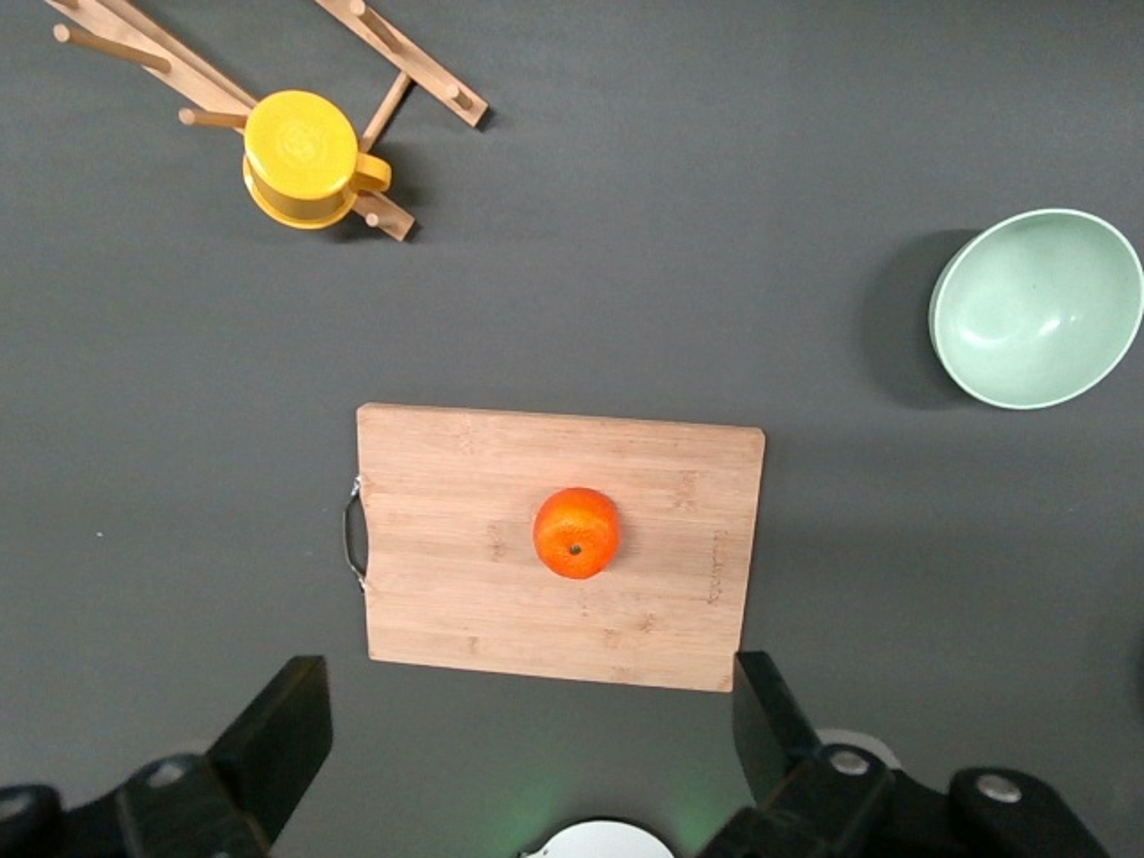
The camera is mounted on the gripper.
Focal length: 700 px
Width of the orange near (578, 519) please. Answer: The orange near (578, 519): about 6.5 cm.
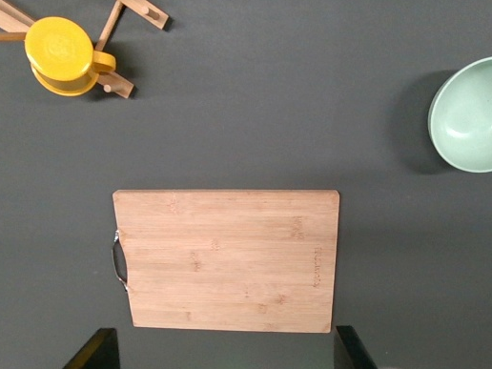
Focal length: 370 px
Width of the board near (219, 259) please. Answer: The board near (219, 259): about 32.5 cm.
